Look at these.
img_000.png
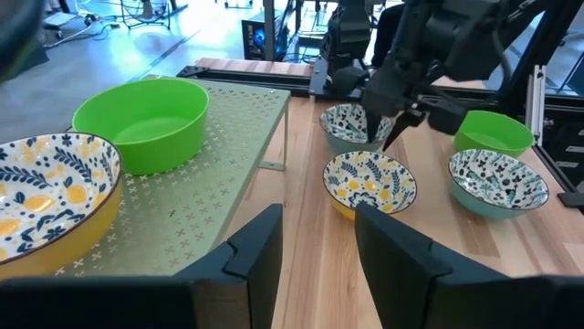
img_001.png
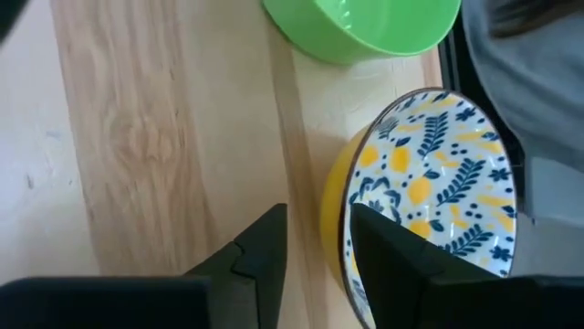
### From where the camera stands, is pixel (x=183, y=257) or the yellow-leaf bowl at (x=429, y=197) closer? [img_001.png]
pixel (x=183, y=257)

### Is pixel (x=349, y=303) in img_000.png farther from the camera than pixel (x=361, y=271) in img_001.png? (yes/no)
yes

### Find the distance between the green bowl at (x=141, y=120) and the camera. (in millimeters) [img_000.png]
320 mm

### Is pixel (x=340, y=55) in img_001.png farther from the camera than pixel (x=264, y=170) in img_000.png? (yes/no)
no

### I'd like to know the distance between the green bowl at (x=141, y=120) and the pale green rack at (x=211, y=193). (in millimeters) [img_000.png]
136 mm

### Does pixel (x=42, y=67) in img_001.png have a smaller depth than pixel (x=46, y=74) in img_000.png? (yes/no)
yes

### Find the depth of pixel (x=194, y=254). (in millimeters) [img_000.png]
210 mm

